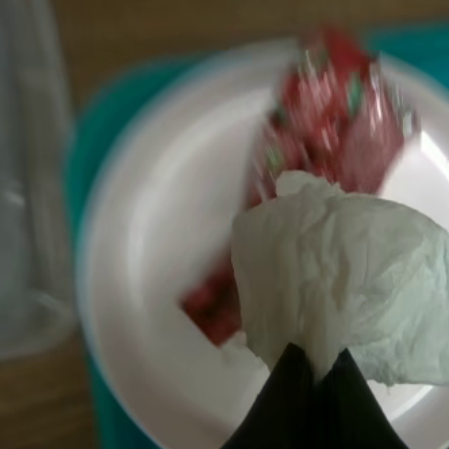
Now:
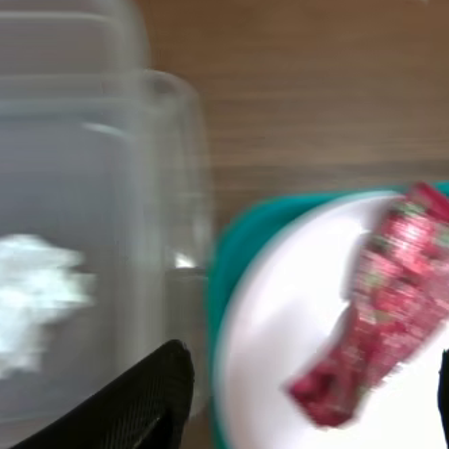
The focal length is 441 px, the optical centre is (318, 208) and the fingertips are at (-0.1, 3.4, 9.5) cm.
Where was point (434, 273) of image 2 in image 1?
[348, 146]
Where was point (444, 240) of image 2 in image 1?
[355, 98]
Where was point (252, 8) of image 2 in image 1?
out of view
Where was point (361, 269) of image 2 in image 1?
[262, 152]
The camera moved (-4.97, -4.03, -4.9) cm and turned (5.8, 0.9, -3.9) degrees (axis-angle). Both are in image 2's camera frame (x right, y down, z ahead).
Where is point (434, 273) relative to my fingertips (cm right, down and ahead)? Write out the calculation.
In image 1: (348, 146)
Lens distortion: small
Without the rotation = (348, 146) rotated by (-5.8, -0.9, 3.9) degrees = (343, 193)
Parallax in x = 343 − 434 = -91 px
Pixels from centre = 343 − 318 = 25 px
Depth = (focal length × move right − pixels from centre × move ahead) / parallax = (441 × (-4.97) − 25 × (-4.9)) / (-91) = (-2191.77 − (-122.5)) / (-91) = -2069.27 / (-91) = 22.7 cm
Right of the camera = (x − centre x) × depth / focal length = (434 − 318) × 22.7 / 441 = 6.0 cm
Down from the camera = (y − centre y) × depth / focal length = (273 − 208) × 22.7 / 441 = 3.3 cm
From the fingertips = (right, down, depth) − fingertips = (6.0, 3.3, 22.7) − (-0.1, 3.4, 9.5) = (6.1, -0.1, 13.2) cm
Between the fingers? no
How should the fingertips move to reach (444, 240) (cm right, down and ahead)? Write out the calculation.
In image 1: (355, 98)
Lens distortion: small
Without the rotation = (355, 98) rotated by (-5.8, -0.9, 3.9) degrees = (353, 147)
Parallax in y = 147 − 240 = -93 px
Pixels from centre = 147 − 208 = -61 px
Depth = (focal length × move down − pixels from centre × move ahead) / parallax = (441 × (-4.03) − (-61) × (-4.9)) / (-93) = (-1777.23 − 298.9) / (-93) = -2076.13 / (-93) = 22.3 cm
Right of the camera = (x − centre x) × depth / focal length = (444 − 318) × 22.3 / 441 = 6.4 cm
Down from the camera = (y − centre y) × depth / focal length = (240 − 208) × 22.3 / 441 = 1.6 cm
From the fingertips = (right, down, depth) − fingertips = (6.4, 1.6, 22.3) − (-0.1, 3.4, 9.5) = (6.5, -1.8, 12.8) cm
Between the fingers? no
